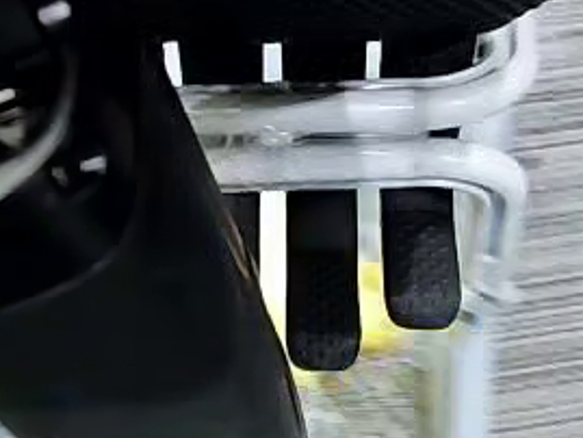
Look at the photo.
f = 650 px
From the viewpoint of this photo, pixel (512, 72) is 10.8cm away.
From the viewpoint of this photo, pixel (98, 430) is 7.3cm away.
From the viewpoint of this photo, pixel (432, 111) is 10.8cm away.
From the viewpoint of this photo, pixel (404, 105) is 10.6cm away.
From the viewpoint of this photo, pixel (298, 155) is 10.9cm away.
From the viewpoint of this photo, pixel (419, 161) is 11.1cm away.
